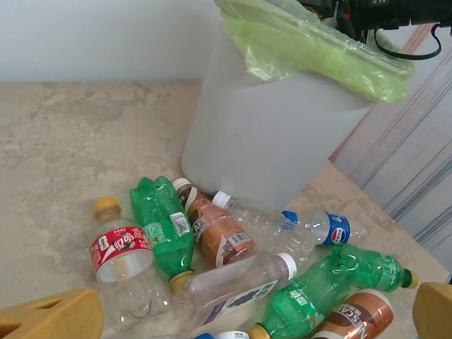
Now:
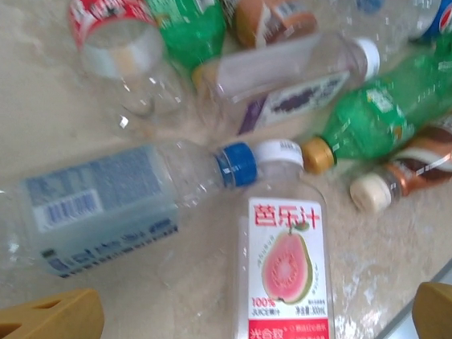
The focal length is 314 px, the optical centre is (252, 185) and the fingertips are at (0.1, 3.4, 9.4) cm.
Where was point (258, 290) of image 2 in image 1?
out of view
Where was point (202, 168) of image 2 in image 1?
out of view
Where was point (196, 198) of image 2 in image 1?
out of view
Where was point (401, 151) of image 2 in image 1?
[316, 333]
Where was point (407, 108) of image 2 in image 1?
[316, 301]
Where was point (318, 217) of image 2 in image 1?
out of view
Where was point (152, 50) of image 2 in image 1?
[143, 261]
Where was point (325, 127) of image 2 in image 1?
[264, 316]
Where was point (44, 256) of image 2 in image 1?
out of view
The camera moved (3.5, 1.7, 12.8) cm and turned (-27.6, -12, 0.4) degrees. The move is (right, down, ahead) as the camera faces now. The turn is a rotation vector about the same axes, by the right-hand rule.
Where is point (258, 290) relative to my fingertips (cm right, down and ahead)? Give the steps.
In image 1: out of view, so can't triangulate
Estimated depth ≈ 18.9 cm
Right of the camera = (x − centre x) × depth ÷ focal length = (258 − 252) × 18.9 ÷ 314 = 0.4 cm
Down from the camera = (y − centre y) × depth ÷ focal length = (290 − 185) × 18.9 ÷ 314 = 6.3 cm
From the fingertips = (right, down, depth) − fingertips = (0.4, 6.3, 18.9) − (0.1, 3.4, 9.4) = (0.3, 2.9, 9.5) cm
If I closed now, would that point be between the fingertips? no
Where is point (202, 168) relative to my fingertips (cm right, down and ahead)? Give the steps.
In image 1: out of view, so can't triangulate
Estimated depth ≈ 20.6 cm
Right of the camera = (x − centre x) × depth ÷ focal length = (202 − 252) × 20.6 ÷ 314 = -3.3 cm
Down from the camera = (y − centre y) × depth ÷ focal length = (168 − 185) × 20.6 ÷ 314 = -1.1 cm
From the fingertips = (right, down, depth) − fingertips = (-3.3, -1.1, 20.6) − (0.1, 3.4, 9.4) = (-3.4, -4.5, 11.2) cm
If I closed now, would that point be between the fingertips? no
